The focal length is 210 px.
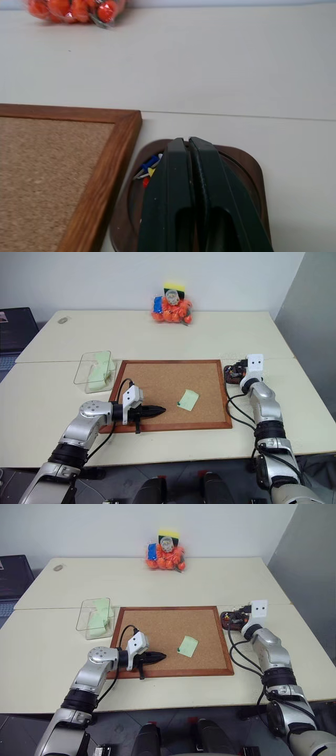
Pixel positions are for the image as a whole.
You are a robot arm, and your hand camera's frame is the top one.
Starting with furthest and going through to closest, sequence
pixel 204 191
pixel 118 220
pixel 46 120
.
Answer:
pixel 46 120 → pixel 118 220 → pixel 204 191

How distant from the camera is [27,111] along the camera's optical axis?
0.204 metres

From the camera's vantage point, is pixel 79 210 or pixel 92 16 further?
pixel 92 16

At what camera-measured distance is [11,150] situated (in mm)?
170

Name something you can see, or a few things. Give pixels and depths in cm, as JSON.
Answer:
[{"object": "glossy brown tray", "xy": [247, 167], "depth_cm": 14.5}]

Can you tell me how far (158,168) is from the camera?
0.238 ft

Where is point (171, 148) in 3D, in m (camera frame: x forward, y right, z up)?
(0.082, 0.002, -0.009)

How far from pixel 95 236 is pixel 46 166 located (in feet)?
0.233

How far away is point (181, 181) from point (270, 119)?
164 mm

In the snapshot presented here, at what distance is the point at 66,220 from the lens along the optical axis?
12.6cm

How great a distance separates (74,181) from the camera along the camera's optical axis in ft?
0.480

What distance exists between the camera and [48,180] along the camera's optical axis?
14.7 cm

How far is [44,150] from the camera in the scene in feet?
0.552

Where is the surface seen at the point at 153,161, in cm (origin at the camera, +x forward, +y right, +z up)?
(15.4, -0.9, -2.6)

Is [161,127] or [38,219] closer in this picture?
[38,219]

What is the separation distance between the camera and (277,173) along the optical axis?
15.1 centimetres

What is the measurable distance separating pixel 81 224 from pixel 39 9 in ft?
1.507
